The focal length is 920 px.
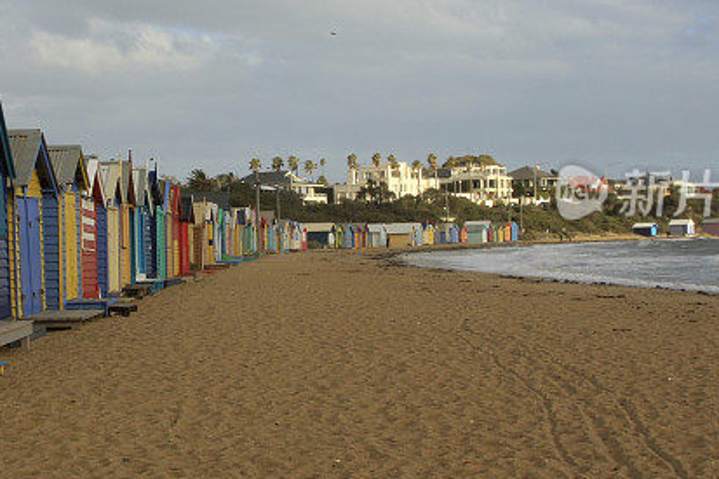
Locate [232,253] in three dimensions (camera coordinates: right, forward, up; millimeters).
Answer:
(-8009, 57130, -882)

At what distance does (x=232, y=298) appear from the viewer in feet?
77.2

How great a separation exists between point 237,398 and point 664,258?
59183 mm

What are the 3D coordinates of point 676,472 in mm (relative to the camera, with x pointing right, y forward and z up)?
(2273, 7111, -1687)

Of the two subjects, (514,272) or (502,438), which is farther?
(514,272)

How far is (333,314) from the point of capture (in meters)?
19.3

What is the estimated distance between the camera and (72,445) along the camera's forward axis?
740cm

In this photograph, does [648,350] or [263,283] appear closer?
[648,350]

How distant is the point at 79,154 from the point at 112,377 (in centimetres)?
880

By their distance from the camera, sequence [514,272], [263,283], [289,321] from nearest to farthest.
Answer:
[289,321] < [263,283] < [514,272]

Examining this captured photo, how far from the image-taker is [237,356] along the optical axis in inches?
501

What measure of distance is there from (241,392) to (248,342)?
4411 millimetres

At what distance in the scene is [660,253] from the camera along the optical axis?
7690 centimetres

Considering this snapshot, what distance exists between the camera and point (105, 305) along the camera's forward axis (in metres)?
17.9

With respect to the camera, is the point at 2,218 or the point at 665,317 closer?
the point at 2,218

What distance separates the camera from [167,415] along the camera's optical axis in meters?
8.66

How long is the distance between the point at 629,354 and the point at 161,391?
23.0ft

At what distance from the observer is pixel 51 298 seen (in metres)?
17.7

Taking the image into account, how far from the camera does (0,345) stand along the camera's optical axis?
12.0 meters

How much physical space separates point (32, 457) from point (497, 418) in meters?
4.22

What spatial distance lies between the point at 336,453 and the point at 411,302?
16.2m

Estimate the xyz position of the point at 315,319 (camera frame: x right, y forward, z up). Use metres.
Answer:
(-0.88, 18.12, -1.57)

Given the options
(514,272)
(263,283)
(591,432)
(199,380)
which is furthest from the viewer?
(514,272)
